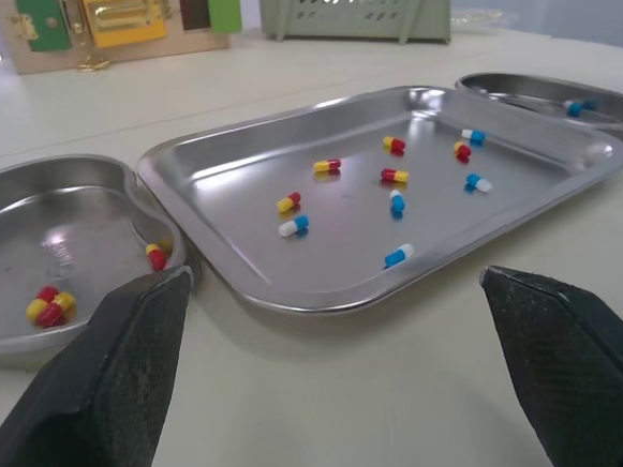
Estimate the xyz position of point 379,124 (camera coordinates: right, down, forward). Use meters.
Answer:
(0.062, -0.100, 0.389)

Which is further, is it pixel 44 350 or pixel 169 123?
pixel 169 123

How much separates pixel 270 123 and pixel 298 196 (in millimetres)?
93

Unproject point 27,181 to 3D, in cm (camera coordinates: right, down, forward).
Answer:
(-18.8, -3.4, 27.3)

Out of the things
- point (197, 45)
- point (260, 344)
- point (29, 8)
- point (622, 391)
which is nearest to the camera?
point (622, 391)

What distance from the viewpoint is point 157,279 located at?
85mm

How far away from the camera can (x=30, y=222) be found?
0.26m

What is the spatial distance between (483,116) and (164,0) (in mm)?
502

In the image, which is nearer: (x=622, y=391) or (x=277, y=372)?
(x=622, y=391)

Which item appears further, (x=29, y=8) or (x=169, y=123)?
(x=29, y=8)

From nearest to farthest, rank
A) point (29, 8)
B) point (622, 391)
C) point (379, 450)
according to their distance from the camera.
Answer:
point (622, 391)
point (379, 450)
point (29, 8)

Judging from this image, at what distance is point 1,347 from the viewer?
0.15m

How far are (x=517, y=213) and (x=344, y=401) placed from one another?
13.8cm

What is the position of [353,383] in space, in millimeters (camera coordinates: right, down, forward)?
(16, 57, 159)

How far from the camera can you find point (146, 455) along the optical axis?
7.0 cm

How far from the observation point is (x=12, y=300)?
0.672 feet

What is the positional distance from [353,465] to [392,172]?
207 millimetres

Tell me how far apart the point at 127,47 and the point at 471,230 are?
611 millimetres

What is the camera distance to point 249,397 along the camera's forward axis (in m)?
0.15

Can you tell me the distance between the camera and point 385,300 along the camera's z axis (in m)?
0.20

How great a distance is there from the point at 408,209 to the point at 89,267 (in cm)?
19.0

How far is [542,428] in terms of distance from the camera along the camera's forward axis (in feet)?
0.26

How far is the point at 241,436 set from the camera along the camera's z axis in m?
0.14
